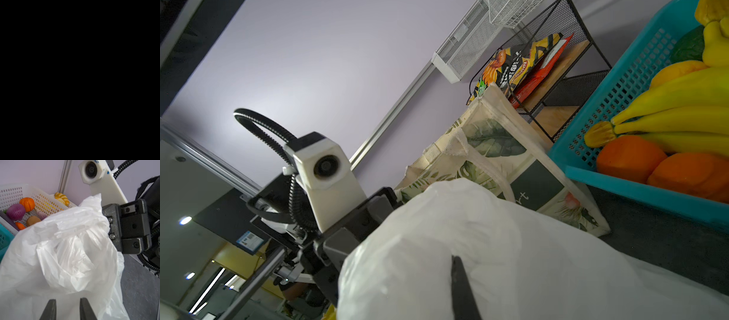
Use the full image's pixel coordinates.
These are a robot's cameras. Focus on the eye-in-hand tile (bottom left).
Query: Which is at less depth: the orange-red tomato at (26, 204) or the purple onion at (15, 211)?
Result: The purple onion.
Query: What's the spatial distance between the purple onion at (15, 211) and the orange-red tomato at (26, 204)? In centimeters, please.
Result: 7.9 centimetres.
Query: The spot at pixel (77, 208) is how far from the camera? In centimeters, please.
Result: 11.6 centimetres.
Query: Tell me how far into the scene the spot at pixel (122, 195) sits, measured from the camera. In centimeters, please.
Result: 18.5 centimetres.
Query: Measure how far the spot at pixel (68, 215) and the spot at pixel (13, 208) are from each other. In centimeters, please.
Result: 41.6 centimetres.
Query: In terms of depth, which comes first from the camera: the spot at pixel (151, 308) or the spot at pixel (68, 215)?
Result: The spot at pixel (68, 215).
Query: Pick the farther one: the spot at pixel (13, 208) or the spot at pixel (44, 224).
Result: The spot at pixel (13, 208).
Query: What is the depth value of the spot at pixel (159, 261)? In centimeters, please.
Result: 22.6 centimetres.
